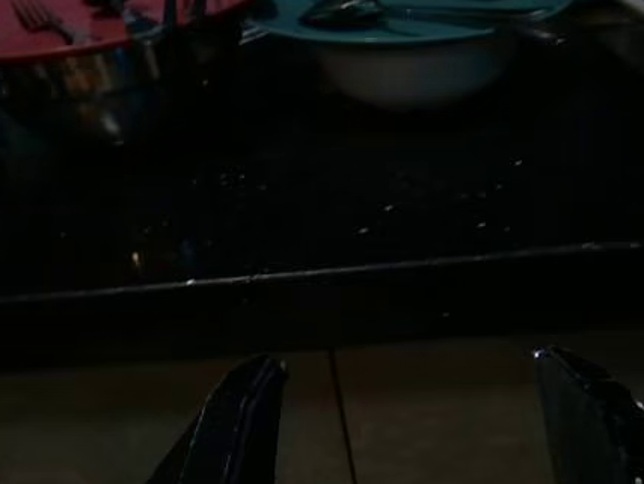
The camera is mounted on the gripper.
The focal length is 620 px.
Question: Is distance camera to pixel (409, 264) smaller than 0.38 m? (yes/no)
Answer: yes

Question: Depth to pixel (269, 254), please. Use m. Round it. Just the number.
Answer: 0.29

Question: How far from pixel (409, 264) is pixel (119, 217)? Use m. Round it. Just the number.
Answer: 0.17

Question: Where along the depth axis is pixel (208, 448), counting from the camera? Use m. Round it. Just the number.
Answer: 0.08

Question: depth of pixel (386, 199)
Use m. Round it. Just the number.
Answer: 0.32

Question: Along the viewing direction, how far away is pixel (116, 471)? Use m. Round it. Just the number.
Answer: 0.39

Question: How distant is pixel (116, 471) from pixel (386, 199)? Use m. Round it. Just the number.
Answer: 0.25

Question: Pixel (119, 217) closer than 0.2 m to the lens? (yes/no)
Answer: no

